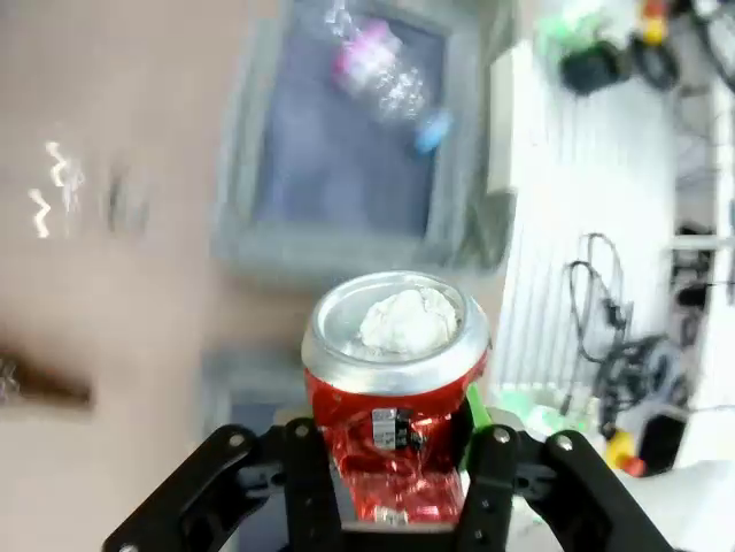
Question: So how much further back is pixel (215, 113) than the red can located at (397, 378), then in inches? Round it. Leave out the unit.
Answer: 9

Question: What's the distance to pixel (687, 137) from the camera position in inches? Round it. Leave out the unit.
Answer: 26

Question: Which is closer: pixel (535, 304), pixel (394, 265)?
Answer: pixel (394, 265)

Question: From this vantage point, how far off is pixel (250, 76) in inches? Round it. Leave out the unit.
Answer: 12

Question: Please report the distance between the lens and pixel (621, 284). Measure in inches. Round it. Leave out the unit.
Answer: 25

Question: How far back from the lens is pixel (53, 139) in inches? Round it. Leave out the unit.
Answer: 11

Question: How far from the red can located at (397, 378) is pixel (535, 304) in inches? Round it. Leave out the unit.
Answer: 21

